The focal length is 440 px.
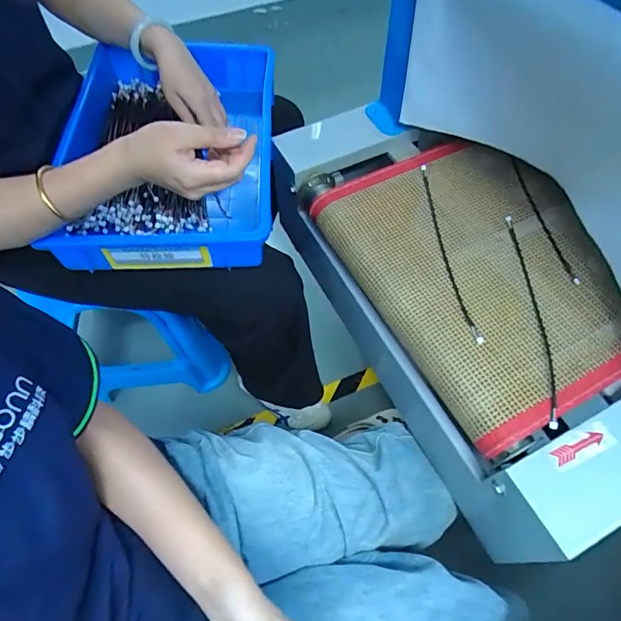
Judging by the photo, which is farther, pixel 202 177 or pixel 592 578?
pixel 592 578

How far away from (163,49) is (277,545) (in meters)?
0.685

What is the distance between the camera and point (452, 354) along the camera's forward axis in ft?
1.672

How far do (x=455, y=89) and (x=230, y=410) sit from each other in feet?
2.778

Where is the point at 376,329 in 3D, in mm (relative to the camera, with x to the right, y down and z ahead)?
(88, 25, 593)

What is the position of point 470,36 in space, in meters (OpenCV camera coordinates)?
(0.219, -0.375, 0.607)

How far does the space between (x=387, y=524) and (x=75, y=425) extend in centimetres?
36.8

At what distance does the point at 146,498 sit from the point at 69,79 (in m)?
0.637

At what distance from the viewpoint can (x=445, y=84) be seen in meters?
0.846

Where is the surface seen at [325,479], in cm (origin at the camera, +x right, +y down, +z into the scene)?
(1.8, 20.0, 52.2)

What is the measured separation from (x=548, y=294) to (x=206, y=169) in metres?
0.423

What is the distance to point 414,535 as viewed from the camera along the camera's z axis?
1.849ft

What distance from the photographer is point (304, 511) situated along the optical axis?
0.500m

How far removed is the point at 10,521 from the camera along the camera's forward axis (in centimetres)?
26.2

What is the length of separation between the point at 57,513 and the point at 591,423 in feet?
1.551

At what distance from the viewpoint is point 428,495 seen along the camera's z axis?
1.856 ft

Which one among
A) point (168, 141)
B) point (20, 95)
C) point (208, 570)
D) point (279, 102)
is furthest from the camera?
point (279, 102)

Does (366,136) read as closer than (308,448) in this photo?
No

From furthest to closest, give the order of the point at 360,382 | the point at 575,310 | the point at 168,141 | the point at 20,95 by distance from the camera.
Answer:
the point at 360,382 → the point at 20,95 → the point at 575,310 → the point at 168,141

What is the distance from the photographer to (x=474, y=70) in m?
0.735

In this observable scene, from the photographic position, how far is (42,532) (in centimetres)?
28.3

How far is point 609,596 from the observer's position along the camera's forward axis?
908mm
